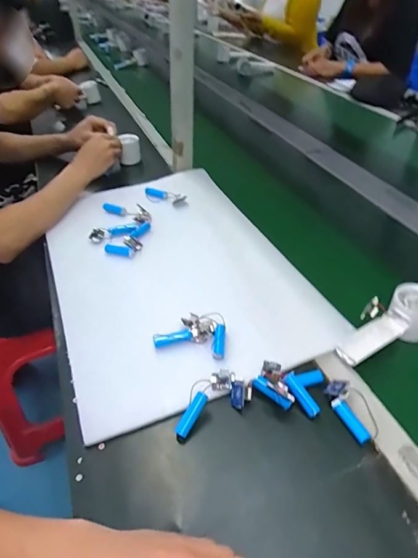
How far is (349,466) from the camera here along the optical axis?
396 millimetres

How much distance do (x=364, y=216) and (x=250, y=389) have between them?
805 millimetres

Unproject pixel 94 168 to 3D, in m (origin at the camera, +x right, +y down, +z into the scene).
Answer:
(-0.243, -0.235, 0.824)

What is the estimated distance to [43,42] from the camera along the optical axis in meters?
2.356

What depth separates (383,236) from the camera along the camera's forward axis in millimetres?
1114

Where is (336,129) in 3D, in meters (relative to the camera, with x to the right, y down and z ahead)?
(0.738, -0.863, 2.249)

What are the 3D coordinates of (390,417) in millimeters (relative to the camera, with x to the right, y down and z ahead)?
(202, 154, 432)

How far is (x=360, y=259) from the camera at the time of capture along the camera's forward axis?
44.77 inches

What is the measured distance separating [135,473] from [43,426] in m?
0.839

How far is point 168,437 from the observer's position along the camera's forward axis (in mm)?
423

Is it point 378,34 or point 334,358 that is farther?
point 378,34

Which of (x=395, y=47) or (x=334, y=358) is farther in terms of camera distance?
(x=395, y=47)

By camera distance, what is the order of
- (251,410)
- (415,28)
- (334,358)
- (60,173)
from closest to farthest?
(251,410), (334,358), (60,173), (415,28)

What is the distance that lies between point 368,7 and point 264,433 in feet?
6.123

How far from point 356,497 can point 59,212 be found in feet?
2.257

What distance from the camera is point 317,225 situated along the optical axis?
1.082m

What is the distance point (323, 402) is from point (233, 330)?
0.269 meters

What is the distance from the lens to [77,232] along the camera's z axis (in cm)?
70.3

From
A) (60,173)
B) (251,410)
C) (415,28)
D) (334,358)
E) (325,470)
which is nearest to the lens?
(325,470)

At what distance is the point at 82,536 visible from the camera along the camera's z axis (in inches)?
11.32

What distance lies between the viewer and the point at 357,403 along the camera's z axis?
443 millimetres

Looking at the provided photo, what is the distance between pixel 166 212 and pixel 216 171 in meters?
0.231

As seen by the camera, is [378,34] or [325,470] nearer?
[325,470]
